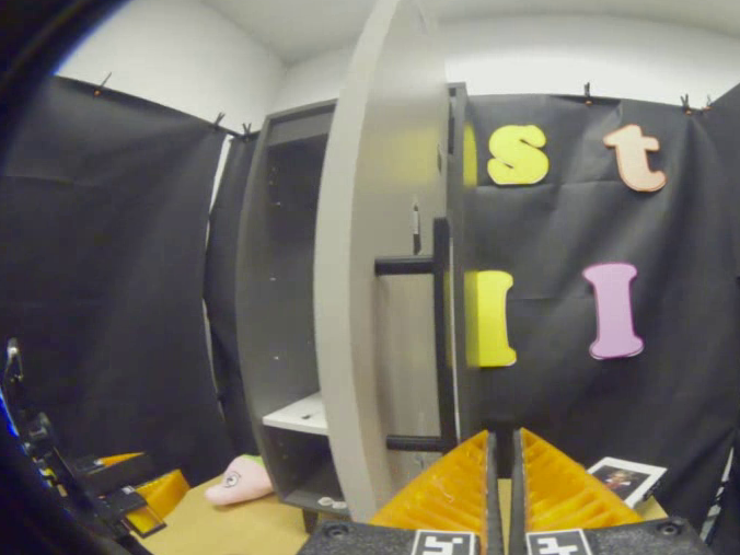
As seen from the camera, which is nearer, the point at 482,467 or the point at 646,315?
the point at 482,467

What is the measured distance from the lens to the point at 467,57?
1.073m

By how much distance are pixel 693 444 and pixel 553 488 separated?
41.52 inches

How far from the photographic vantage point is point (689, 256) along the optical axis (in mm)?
640

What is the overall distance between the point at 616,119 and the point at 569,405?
97.6 cm

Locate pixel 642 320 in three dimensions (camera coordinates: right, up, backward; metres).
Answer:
(0.674, -0.120, -0.680)

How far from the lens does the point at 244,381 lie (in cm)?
53.1

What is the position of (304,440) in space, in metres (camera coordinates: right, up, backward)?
(-0.153, -0.344, -0.612)

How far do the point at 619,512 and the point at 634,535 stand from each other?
0.59 inches

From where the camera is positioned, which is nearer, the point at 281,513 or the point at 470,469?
the point at 470,469

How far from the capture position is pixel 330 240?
0.141m

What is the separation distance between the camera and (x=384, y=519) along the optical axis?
74 mm

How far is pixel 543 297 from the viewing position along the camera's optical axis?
79.8 centimetres

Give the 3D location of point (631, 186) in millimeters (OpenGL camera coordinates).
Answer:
(677, 304, -727)

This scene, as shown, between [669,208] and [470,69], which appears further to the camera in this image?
[470,69]

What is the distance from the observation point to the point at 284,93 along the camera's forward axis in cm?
132.1

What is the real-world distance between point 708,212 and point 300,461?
4.089 ft

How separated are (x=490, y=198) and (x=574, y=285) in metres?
0.349

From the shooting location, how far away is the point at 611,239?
2.438ft

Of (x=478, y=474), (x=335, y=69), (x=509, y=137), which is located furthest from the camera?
(x=335, y=69)

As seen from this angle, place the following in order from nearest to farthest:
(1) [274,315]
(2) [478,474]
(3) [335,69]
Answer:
(2) [478,474] < (1) [274,315] < (3) [335,69]

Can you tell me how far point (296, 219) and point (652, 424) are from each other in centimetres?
103.5

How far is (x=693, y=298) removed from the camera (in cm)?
62.1
